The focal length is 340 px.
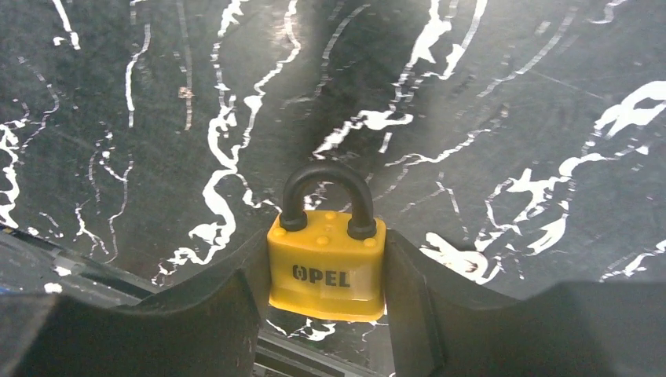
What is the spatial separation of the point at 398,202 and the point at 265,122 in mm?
80

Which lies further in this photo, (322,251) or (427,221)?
(427,221)

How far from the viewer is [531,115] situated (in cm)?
14.5

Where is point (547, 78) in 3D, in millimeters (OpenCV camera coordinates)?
(85, -46, 135)

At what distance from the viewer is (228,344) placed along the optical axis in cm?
9.0

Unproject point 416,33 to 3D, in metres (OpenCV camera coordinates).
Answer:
(0.032, -0.061, 0.130)

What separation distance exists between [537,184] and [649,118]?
1.91 inches

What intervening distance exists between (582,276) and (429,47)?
0.551 ft

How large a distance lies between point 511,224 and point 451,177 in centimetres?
4.6

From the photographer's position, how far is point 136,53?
0.147 metres

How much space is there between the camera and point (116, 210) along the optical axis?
8.23 inches

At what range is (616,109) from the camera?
0.458ft

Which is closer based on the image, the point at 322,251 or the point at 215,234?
the point at 322,251

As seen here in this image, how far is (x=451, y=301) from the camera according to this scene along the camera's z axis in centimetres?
7.0

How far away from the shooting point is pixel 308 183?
0.122 meters

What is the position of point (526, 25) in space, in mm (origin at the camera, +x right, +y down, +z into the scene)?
(71, -62, 125)

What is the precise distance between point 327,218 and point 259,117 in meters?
0.060

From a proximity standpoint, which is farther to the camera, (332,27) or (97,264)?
(97,264)

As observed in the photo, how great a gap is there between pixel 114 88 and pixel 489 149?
0.177m

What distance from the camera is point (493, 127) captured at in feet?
0.493

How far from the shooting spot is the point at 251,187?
0.186 meters

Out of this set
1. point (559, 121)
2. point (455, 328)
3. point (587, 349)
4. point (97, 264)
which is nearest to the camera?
point (587, 349)

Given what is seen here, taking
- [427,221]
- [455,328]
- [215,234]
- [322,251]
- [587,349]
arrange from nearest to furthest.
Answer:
[587,349], [455,328], [322,251], [427,221], [215,234]
